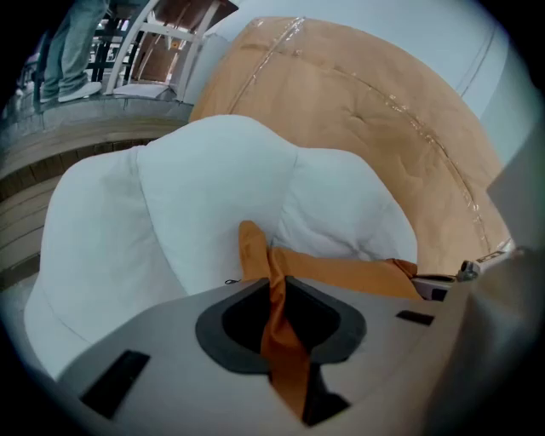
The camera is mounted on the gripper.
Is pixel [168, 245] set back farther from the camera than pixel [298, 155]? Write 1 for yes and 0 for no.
0
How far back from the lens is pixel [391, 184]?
28.6cm from the camera.
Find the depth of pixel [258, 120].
Its depth is about 43.4cm.
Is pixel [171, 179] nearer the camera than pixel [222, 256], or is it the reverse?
It looks like pixel [171, 179] is nearer.
